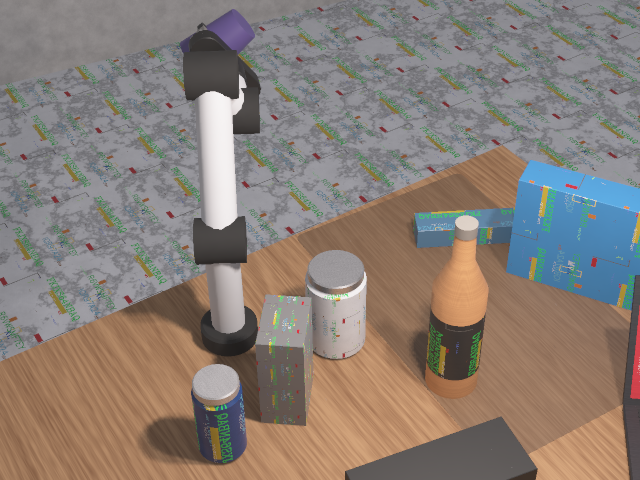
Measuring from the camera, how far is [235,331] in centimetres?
159.6

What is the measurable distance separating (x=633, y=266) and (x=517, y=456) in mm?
397

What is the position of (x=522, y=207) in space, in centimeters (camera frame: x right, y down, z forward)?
(31.1, -5.0, 163.9)

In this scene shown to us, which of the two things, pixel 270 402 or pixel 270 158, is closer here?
pixel 270 402

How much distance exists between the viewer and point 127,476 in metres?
1.445

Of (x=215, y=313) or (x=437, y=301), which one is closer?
(x=437, y=301)

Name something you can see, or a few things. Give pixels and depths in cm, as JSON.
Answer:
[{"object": "box", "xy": [285, 359], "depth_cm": 141.7}]

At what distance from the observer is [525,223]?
65.17 inches

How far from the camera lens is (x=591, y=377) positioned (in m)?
1.566

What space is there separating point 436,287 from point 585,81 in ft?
8.332

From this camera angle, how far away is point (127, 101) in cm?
371.3

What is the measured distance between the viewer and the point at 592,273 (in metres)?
1.656

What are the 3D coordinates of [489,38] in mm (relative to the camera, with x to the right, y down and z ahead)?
(635, -754, 3995)

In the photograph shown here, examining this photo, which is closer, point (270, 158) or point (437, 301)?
point (437, 301)

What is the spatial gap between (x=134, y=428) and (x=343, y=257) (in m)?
0.384

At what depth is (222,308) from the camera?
156.1cm

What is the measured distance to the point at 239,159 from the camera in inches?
135.96

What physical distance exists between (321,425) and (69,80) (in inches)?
103.03
